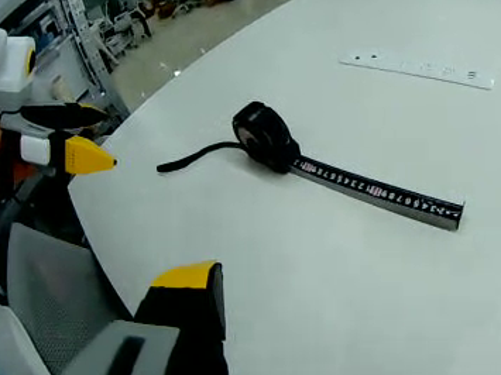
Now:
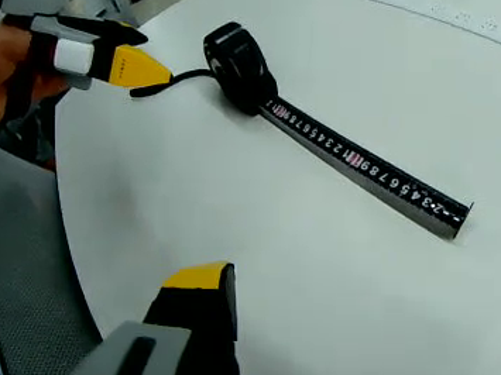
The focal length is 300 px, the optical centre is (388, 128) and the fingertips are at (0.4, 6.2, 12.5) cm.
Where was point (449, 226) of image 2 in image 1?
[453, 221]
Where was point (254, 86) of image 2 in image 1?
[281, 151]
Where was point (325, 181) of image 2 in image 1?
[354, 211]
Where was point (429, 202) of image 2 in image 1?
[435, 208]
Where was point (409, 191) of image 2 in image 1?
[420, 203]
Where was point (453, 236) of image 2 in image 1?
[456, 228]
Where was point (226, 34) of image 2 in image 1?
[254, 112]
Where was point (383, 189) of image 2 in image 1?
[401, 207]
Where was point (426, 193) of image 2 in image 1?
[431, 203]
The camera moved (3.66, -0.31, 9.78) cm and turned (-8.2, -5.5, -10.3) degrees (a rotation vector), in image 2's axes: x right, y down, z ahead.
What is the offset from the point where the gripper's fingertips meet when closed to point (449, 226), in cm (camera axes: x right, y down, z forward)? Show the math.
Same point in image 1: (453, 221)
Lens distortion: small
Without the rotation = (453, 221) rotated by (8.2, 5.5, 10.3) degrees = (467, 190)
Disparity in y = 190 - 226 = -36 px
Pixels from centre = 190 - 128 = 62 px
Depth = (focal length · move down - pixels from centre · move ahead) / disparity = (300 · (-0.31) - 62 · 9.78) / (-36) = (-93 - 606.36) / (-36) = -699.36 / (-36) = 19.4 cm
Right of the camera ≈ 4.2 cm
Down from the camera ≈ 6.7 cm
From the fingertips = (right, down, depth) - fingertips = (4.2, 6.7, 19.4) - (0.4, 6.2, 12.5) = (3.8, 0.5, 6.9) cm
Between the fingers? no
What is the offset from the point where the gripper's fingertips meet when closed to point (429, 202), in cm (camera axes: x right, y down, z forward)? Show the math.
Same point in image 1: (435, 208)
Lens distortion: too large to triangulate
Depth ≈ 21.4 cm
Right of the camera ≈ 3.0 cm
Down from the camera ≈ 5.5 cm
From the fingertips = (right, down, depth) - fingertips = (3.0, 5.5, 21.4) - (0.4, 6.2, 12.5) = (2.6, -0.7, 8.9) cm
Between the fingers? no
